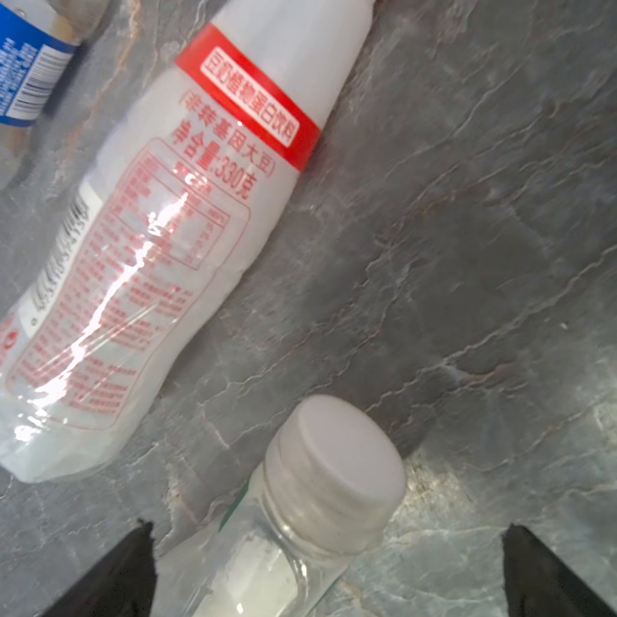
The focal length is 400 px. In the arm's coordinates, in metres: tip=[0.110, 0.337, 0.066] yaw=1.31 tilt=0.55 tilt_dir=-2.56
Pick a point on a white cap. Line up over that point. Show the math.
White cap: at (335, 470)
Going straight down, the gripper lands at: (348, 509)
Offset right in the picture ≈ -0.003 m
Offset up in the picture ≈ 0.008 m
Picture right, in the arm's axes = (cos(yaw), sin(yaw)) = (cos(1.31), sin(1.31)) = (0.258, 0.966)
Picture up, in the arm's axes = (-sin(yaw), cos(yaw)) = (-0.966, 0.258)
Move = offset right * picture right + offset up * picture up = -0.003 * (0.258, 0.966) + 0.008 * (-0.966, 0.258) = (-0.009, -0.001) m
New position = tip + move = (0.110, 0.337) + (-0.009, -0.001) = (0.101, 0.336) m
Length of the move = sqrt((-0.009)^2 + (-0.001)^2) = 0.009 m
Already lined up (within 0.02 m)? 0.009 < 0.02, so yes
